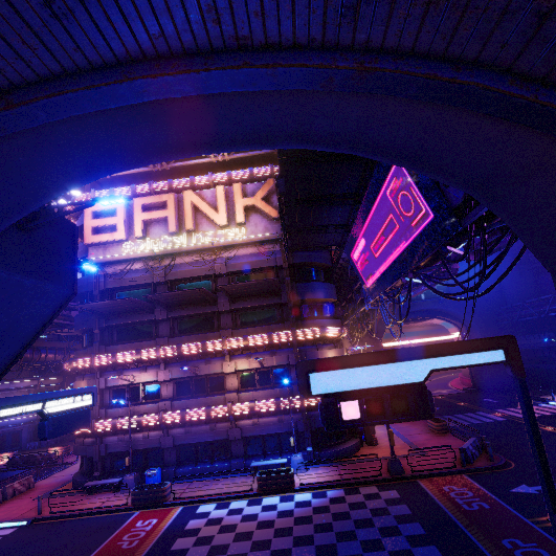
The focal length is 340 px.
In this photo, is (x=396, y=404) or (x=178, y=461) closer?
(x=396, y=404)

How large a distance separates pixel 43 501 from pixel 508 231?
103ft

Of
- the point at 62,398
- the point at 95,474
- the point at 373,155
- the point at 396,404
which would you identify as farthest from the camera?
the point at 95,474

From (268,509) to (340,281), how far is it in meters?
21.8

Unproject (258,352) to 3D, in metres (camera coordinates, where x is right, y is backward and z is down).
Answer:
(-1.50, -25.39, 5.68)

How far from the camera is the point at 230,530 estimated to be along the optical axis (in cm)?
1567

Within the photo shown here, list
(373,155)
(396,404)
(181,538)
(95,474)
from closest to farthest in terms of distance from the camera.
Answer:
1. (373,155)
2. (396,404)
3. (181,538)
4. (95,474)

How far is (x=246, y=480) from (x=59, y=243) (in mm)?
18425

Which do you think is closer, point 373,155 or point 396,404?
point 373,155

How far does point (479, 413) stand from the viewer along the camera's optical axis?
3313 centimetres

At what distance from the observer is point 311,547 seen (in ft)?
44.0

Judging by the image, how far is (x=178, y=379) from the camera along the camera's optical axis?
2575 cm

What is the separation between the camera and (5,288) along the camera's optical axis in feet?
32.1

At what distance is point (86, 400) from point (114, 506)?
10.3 m

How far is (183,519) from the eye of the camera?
17468 millimetres

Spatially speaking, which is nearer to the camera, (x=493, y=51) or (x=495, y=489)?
(x=493, y=51)

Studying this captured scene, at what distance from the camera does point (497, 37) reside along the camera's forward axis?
12.5ft

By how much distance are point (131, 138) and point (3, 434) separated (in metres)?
54.6

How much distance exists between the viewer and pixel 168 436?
79.3ft

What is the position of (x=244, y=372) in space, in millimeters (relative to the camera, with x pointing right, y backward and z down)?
(-2553, -25517, 7242)

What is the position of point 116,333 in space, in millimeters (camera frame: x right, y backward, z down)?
(-12979, -27049, 4502)

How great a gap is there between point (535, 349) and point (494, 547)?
3792 cm

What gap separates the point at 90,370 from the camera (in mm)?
26063
